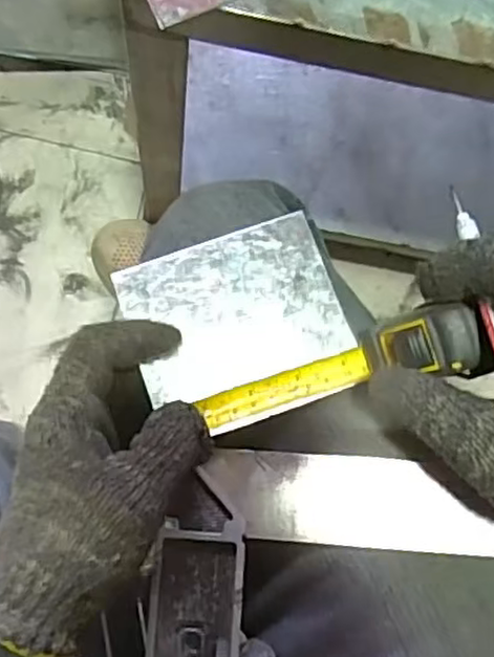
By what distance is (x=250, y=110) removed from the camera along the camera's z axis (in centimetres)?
78.1

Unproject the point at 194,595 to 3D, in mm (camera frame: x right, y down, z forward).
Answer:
(-26, 132, 344)

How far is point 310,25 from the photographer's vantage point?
37.9 cm

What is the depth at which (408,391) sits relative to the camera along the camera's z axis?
311mm

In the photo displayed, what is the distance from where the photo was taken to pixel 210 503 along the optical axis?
35.1cm

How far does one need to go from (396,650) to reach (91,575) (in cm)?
15.5

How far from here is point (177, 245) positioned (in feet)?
1.277

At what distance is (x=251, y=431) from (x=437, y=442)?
0.093 metres

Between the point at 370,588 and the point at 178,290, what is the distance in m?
0.178

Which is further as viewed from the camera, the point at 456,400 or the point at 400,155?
the point at 400,155

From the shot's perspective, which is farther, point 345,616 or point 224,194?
point 224,194

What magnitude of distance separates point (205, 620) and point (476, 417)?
6.45 inches

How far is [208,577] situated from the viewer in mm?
345

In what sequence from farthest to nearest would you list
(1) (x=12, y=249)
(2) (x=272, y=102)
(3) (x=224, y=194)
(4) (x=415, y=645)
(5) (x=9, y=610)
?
(1) (x=12, y=249) → (2) (x=272, y=102) → (3) (x=224, y=194) → (4) (x=415, y=645) → (5) (x=9, y=610)

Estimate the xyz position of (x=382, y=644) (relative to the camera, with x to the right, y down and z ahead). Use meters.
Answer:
(0.065, 0.154, 0.344)

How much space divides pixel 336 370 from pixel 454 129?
0.532 meters

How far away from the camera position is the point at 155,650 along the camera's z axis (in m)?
0.338

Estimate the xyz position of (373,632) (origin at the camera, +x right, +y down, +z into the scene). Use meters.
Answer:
(0.062, 0.148, 0.345)

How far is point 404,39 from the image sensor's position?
0.382 metres

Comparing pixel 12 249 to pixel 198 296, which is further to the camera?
pixel 12 249

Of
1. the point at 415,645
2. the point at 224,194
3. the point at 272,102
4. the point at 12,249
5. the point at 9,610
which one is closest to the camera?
the point at 9,610

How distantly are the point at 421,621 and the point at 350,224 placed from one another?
500 millimetres

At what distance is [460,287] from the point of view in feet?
0.971
